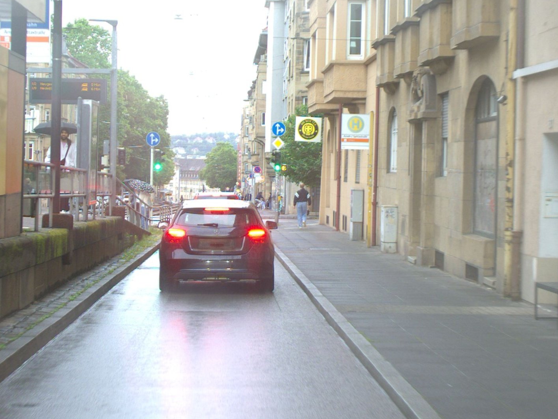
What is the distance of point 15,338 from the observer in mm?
13075

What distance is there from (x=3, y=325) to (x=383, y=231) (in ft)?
75.1

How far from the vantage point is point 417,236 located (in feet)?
100

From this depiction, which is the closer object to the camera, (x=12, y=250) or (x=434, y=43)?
(x=12, y=250)

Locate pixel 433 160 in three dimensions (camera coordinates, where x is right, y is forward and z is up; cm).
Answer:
(319, 2804, 100)

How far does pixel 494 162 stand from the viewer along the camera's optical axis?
73.9 feet

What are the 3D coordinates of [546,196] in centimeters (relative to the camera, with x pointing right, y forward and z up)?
(351, 1787, 17)

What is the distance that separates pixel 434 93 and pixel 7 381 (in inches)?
701

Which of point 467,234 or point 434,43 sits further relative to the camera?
point 434,43

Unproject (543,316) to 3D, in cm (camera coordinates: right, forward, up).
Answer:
(323, 1661, -129)

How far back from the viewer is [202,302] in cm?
1985

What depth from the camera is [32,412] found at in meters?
9.48

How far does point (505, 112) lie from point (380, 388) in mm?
11995

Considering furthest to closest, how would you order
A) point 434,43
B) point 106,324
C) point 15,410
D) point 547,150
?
point 434,43 → point 547,150 → point 106,324 → point 15,410

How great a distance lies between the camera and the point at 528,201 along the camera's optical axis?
18452 mm

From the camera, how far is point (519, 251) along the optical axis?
1895 cm

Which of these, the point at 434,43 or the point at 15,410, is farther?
the point at 434,43

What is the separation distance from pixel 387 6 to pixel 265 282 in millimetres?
19818

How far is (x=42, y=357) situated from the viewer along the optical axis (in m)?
12.3

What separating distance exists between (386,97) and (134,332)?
76.7 feet

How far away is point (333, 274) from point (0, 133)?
11.3 meters

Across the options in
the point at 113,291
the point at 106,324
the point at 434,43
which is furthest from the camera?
the point at 434,43

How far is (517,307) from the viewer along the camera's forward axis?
17900 millimetres
